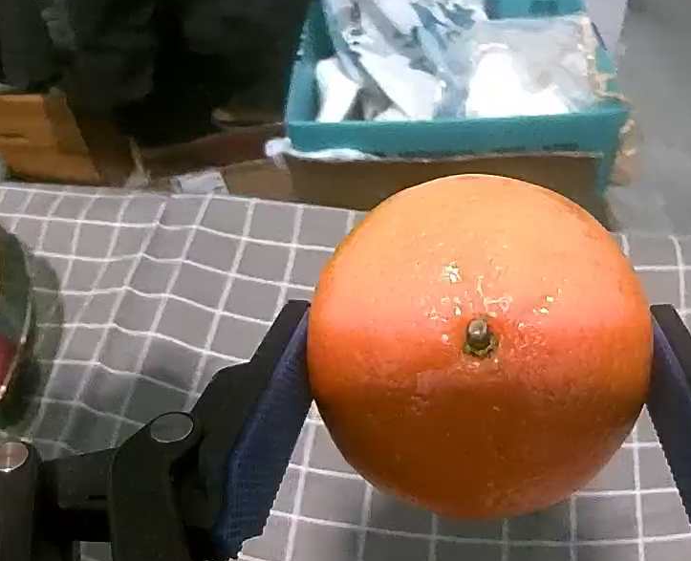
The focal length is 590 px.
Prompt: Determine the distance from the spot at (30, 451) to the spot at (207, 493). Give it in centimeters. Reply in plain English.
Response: As the crow flies, the spot at (30, 451) to the spot at (207, 493) is 3.0cm.

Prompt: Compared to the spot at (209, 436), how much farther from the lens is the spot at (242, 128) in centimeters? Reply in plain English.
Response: Taking the spot at (209, 436) as the reference, the spot at (242, 128) is farther away by 89.5cm.

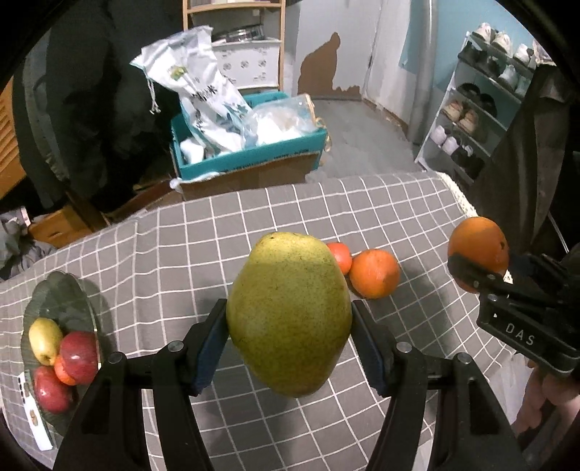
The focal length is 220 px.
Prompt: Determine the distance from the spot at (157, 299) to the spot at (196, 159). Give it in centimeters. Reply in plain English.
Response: As the crow flies, the spot at (157, 299) to the spot at (196, 159) is 35.4cm.

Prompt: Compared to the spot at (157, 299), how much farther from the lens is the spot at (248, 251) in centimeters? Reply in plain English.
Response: Taking the spot at (157, 299) as the reference, the spot at (248, 251) is farther away by 6.4cm.

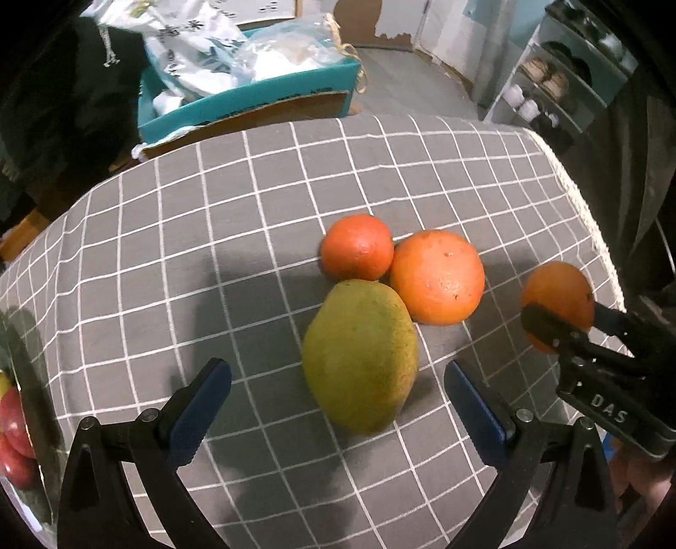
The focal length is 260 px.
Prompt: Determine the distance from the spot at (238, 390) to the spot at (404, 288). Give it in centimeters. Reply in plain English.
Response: As the crow flies, the spot at (238, 390) to the spot at (404, 288) is 12.0cm.

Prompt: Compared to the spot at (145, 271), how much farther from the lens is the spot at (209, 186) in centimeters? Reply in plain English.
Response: Taking the spot at (145, 271) as the reference, the spot at (209, 186) is farther away by 2.5cm.

